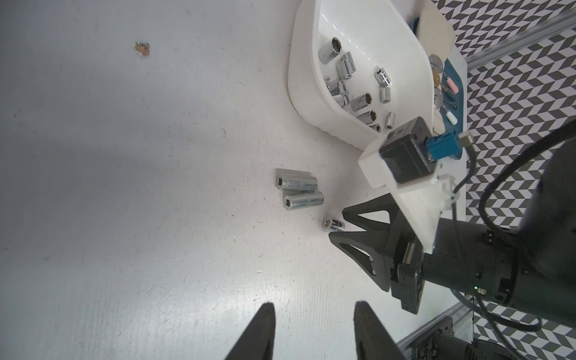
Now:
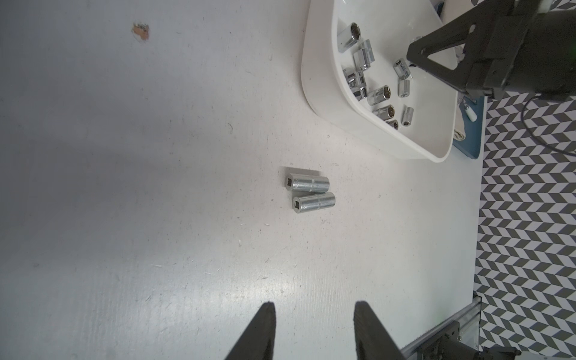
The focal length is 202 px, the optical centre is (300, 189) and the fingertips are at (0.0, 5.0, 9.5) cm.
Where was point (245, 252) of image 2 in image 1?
[240, 247]
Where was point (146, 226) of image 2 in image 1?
[147, 223]
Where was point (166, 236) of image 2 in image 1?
[165, 232]
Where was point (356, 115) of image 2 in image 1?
[338, 118]
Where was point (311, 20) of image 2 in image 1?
[295, 36]
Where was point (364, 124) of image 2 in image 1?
[347, 126]
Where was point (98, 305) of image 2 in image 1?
[103, 296]
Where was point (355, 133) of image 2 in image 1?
[340, 137]
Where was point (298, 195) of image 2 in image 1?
[289, 193]
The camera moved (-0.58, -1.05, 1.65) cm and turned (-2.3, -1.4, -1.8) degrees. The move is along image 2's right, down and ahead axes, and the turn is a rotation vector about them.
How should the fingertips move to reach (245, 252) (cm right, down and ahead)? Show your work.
Same point in image 1: (240, 247)
Lens distortion: small
With the camera's turn undone = (240, 247) rotated by (2.3, 1.4, 1.8) degrees = (244, 236)
Shift in y = 236 - 252 = -16 px
Pixels from centre = 236 - 189 = 47 px
Depth = (focal length · move down - pixels from centre · move ahead) / shift = (202 · (-1.05) - 47 · 1.65) / (-16) = (-212.1 - 77.55) / (-16) = -289.65 / (-16) = 18.1 cm
Right of the camera ≈ -5.0 cm
Down from the camera ≈ 5.3 cm
Offset = (right, down, depth) - fingertips = (-5.0, 5.3, 18.1) - (0.0, 5.0, 9.5) = (-5.0, 0.3, 8.6) cm
Between the fingers? no
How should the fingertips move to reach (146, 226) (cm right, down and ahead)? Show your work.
Same point in image 1: (147, 223)
Lens distortion: small
With the camera's turn undone = (147, 223) rotated by (2.3, 1.4, 1.8) degrees = (155, 210)
Shift in y = 210 - 226 = -16 px
Pixels from centre = 210 - 189 = 21 px
Depth = (focal length · move down - pixels from centre · move ahead) / shift = (202 · (-1.05) - 21 · 1.65) / (-16) = (-212.1 - 34.65) / (-16) = -246.75 / (-16) = 15.4 cm
Right of the camera ≈ -11.9 cm
Down from the camera ≈ 2.7 cm
Offset = (right, down, depth) - fingertips = (-11.9, 2.7, 15.4) - (0.0, 5.0, 9.5) = (-11.9, -2.3, 5.9) cm
Between the fingers? no
